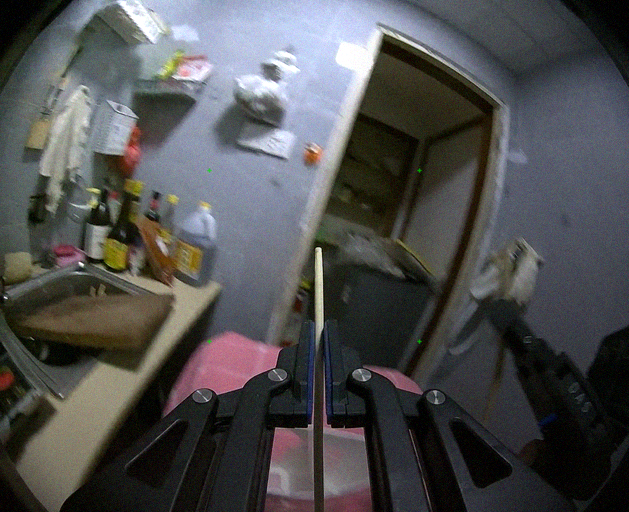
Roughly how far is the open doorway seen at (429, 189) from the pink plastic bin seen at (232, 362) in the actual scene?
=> Approximately 183.5 centimetres.
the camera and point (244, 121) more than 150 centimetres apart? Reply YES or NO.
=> NO.
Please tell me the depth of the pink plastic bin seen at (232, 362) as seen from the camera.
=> Approximately 40.8 centimetres.
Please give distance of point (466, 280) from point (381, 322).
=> Approximately 54.8 centimetres.
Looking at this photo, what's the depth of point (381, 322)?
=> Approximately 129.9 centimetres.
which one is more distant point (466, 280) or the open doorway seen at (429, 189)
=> The open doorway seen at (429, 189).
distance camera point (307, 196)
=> Approximately 76.3 centimetres.
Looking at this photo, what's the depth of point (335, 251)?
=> Approximately 208.4 centimetres.
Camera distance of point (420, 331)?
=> Approximately 134.9 centimetres.
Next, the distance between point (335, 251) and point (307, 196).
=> Approximately 133.9 centimetres.
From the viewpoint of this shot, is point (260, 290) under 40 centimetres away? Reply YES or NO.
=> NO.
